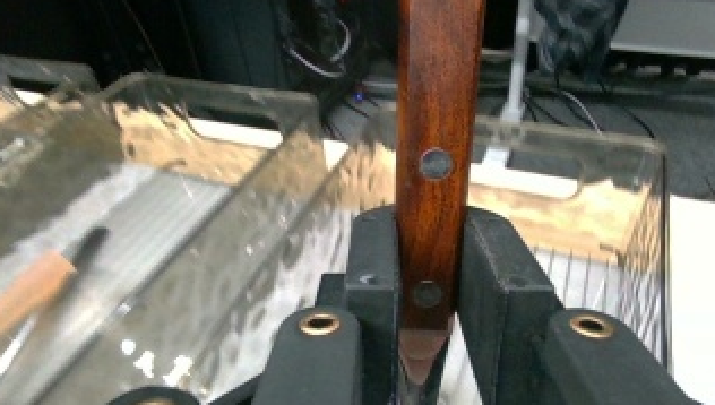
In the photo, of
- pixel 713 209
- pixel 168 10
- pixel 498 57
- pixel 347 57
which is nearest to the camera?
pixel 713 209

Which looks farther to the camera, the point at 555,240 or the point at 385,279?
the point at 555,240

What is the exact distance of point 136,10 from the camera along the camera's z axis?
4.372ft

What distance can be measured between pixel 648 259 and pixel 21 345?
12.99 inches

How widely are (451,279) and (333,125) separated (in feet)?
5.17

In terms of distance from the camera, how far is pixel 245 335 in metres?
0.20

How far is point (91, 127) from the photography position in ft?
1.18

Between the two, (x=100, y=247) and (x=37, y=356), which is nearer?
(x=37, y=356)

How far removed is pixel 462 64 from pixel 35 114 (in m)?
0.35

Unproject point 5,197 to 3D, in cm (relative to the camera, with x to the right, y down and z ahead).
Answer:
(-22.7, -0.3, 32.5)

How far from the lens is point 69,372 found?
17.4 cm

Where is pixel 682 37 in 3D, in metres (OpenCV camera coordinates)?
(0.949, -0.483, 1.396)

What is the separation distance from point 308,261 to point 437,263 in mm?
161

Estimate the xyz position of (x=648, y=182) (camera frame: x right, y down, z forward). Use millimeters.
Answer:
(151, -11, 249)

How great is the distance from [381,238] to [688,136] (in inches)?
68.38

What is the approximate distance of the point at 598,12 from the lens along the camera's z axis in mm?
777

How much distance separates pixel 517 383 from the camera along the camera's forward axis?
0.07 metres

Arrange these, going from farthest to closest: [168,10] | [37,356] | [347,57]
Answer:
[347,57], [168,10], [37,356]

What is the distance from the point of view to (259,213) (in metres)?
0.26

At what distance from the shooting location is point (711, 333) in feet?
0.80

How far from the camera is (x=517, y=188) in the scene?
11.41 inches

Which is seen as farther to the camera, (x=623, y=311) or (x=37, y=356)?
(x=37, y=356)

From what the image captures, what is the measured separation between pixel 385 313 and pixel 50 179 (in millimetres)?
355
